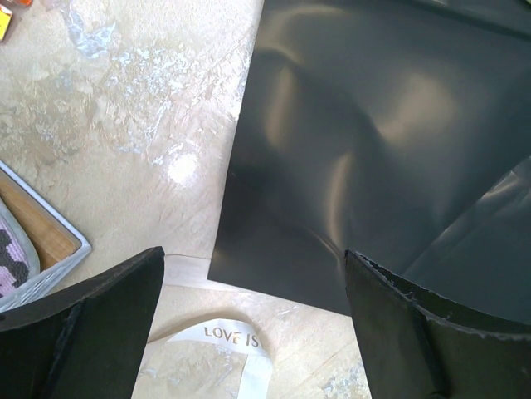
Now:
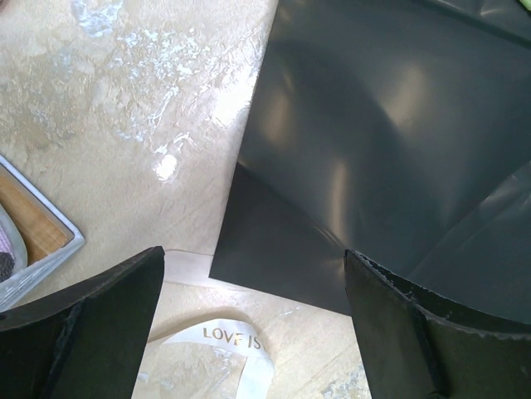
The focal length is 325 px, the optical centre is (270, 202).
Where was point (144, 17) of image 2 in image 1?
[136, 37]
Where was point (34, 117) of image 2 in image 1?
[41, 136]
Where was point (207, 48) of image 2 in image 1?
[196, 62]
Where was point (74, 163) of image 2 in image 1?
[78, 176]
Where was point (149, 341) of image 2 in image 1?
[153, 340]
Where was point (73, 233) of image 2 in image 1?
[80, 241]
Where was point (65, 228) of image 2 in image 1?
[73, 237]
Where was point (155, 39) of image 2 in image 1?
[147, 57]
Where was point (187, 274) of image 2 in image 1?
[187, 277]
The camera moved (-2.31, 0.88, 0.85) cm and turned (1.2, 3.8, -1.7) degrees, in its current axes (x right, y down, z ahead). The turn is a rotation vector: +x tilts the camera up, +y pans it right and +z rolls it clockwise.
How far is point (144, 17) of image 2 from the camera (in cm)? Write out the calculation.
Same point in image 1: (136, 37)
Lens distortion: small
With the camera's turn undone = (136, 37) rotated by (-1.2, -3.8, 1.7) degrees = (117, 36)
Parallax in x = 117 - 144 = -27 px
Pixels from centre = 117 - 270 = -153 px
Depth = (focal length * move right - pixels from centre * move ahead) / parallax = (325 * (-2.31) - (-153) * 0.85) / (-27) = (-750.75 - (-130.05)) / (-27) = -620.7 / (-27) = 23.0 cm
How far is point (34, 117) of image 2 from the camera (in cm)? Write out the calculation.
Same point in image 1: (41, 136)
Lens distortion: small
With the camera's turn undone = (41, 136) rotated by (-1.2, -3.8, 1.7) degrees = (10, 132)
Parallax in x = 10 - 34 = -24 px
Pixels from centre = 10 - 270 = -260 px
Depth = (focal length * move right - pixels from centre * move ahead) / parallax = (325 * (-2.31) - (-260) * 0.85) / (-24) = (-750.75 - (-221)) / (-24) = -529.75 / (-24) = 22.1 cm
